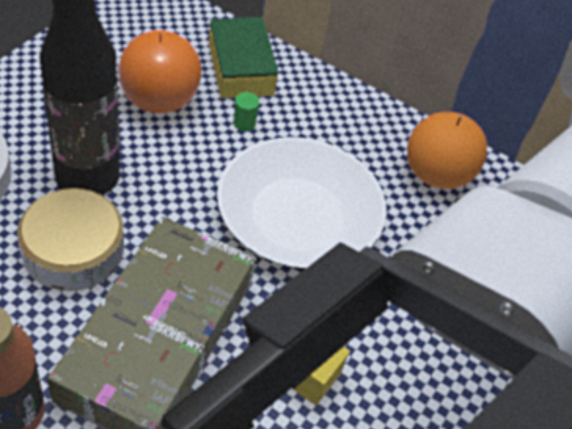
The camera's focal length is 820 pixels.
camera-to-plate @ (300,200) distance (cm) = 73.7
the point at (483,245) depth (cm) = 31.1
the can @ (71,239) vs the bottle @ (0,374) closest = bottle
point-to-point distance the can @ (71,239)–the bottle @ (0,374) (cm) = 16.0
